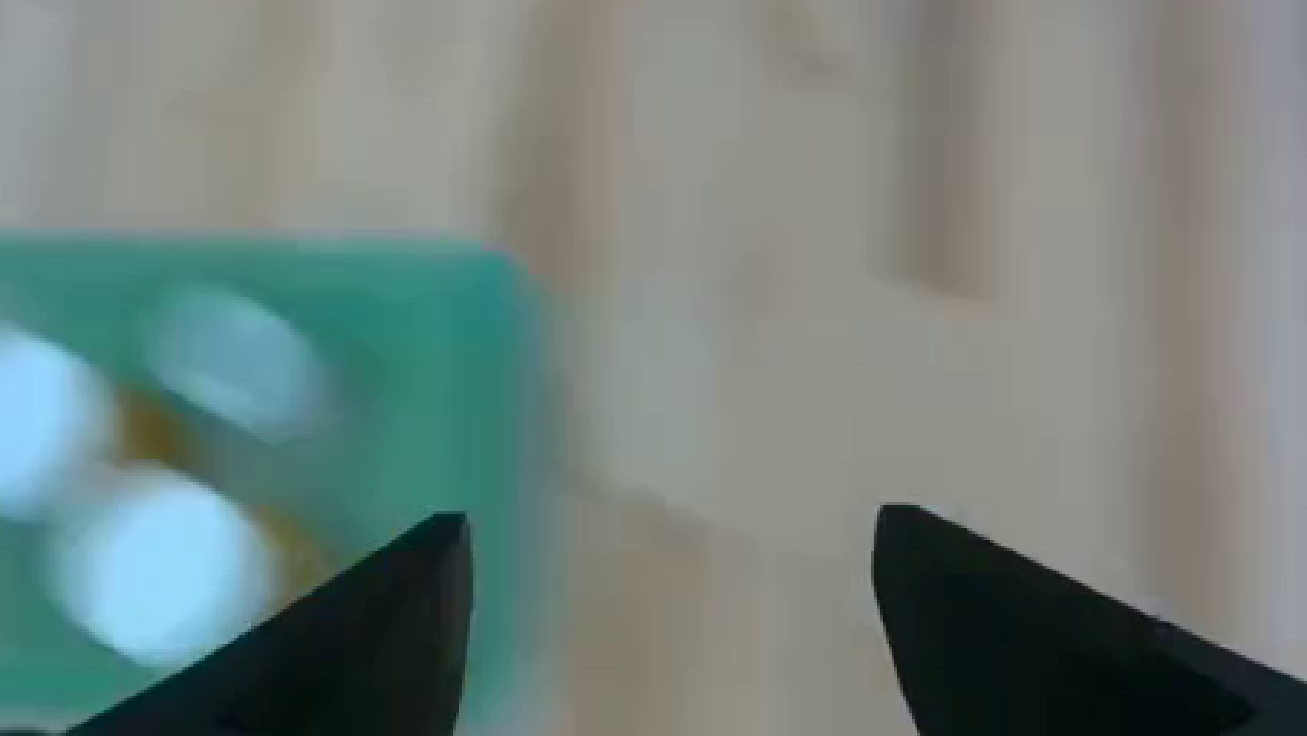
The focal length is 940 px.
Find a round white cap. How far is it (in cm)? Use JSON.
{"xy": [238, 362], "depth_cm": 25.0}
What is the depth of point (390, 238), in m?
0.32
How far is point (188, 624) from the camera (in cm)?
22.7
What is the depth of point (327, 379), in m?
0.31
